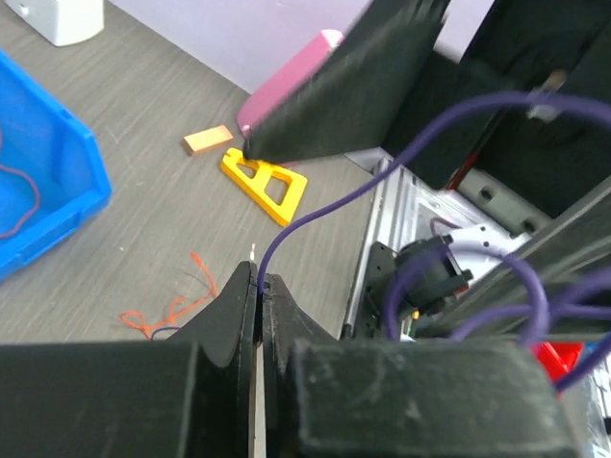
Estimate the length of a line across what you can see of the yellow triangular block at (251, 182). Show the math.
True size ≈ 11.7 cm
Opposite edges: (224, 171), (298, 203)
Apparent size = √((298 - 224)² + (203 - 171)²) = 81 px
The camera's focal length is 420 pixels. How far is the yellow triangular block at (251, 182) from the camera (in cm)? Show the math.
Distance from the camera = focal length × true size / apparent size = 420 × 11.7 / 81 = 60.7 cm
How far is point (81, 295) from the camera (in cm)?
42.8
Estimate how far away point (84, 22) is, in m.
0.584
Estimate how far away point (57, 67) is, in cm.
55.7
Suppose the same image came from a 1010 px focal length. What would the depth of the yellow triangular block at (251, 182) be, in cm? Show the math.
Distance from the camera = focal length × true size / apparent size = 1010 × 11.7 / 81 = 145.9 cm
